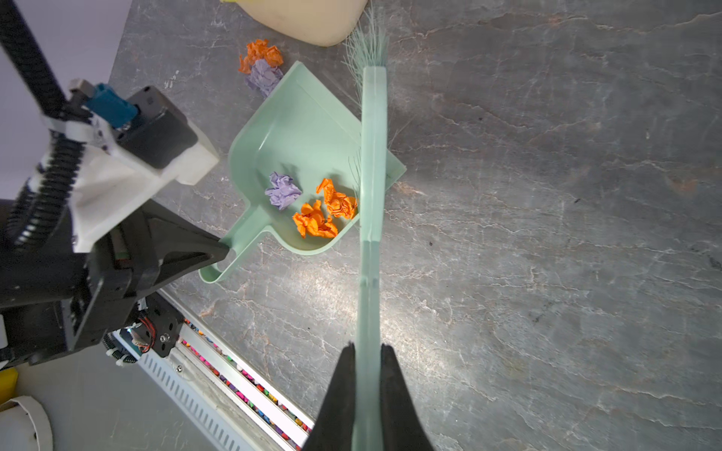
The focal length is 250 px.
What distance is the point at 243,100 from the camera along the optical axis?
366 mm

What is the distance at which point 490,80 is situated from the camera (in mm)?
266

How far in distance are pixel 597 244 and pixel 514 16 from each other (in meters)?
0.228

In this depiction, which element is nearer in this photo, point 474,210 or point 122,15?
point 474,210

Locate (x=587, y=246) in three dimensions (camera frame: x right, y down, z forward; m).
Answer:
(0.209, 0.026, 0.239)

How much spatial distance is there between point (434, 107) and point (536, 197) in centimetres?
13.7

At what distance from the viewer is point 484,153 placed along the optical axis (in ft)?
0.876

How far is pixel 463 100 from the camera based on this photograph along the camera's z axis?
0.900ft

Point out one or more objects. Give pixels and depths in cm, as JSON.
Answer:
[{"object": "brush", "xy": [371, 156], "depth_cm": 9.9}, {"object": "worktop", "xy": [547, 234], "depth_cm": 24.9}]

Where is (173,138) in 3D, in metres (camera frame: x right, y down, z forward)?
(-0.114, -0.044, 0.150)

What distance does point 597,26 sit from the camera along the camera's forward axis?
239 mm

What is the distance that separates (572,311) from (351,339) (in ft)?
0.761

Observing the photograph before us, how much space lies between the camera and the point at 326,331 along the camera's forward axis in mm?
319

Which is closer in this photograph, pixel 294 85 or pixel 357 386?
pixel 357 386

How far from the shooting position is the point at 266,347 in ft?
1.139

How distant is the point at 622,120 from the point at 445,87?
163mm

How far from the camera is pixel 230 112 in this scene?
37.3 centimetres

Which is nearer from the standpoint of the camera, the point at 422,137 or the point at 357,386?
the point at 357,386
